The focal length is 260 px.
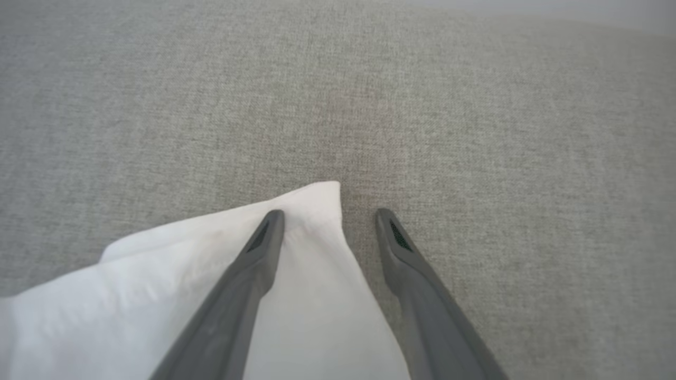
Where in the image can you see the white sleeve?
(159,285)

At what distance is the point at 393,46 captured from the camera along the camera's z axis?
14.3cm

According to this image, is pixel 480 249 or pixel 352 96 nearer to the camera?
pixel 480 249

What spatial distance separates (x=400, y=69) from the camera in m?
0.137

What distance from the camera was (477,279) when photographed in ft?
0.345

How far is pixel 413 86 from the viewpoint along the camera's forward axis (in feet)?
0.440

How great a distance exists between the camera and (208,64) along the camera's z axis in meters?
0.139

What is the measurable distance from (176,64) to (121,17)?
59 mm

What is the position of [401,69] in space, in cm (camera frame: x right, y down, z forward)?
(3.4, -6.3, 13.7)

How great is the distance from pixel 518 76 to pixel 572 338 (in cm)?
13.1

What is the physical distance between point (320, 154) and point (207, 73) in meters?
0.079

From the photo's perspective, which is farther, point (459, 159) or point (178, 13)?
point (178, 13)

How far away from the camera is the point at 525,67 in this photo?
0.143m

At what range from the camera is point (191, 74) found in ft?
0.450

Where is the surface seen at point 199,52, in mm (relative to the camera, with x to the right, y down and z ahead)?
(-77, -76, 142)

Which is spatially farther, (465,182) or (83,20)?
(83,20)

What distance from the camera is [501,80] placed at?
13.9cm

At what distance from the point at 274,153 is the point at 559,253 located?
0.438 feet
